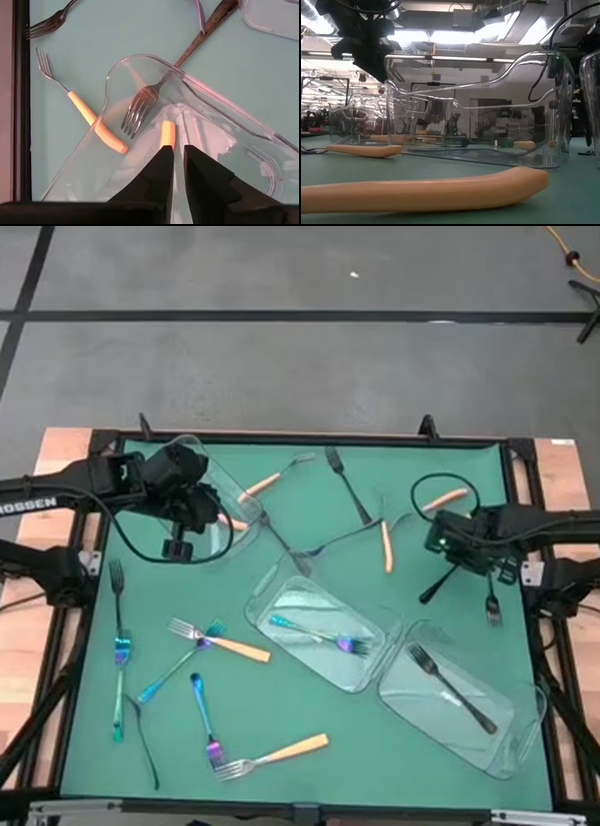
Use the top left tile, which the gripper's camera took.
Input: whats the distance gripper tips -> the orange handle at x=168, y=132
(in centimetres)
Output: ~14.1 centimetres
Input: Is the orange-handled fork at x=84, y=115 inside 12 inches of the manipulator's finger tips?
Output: yes
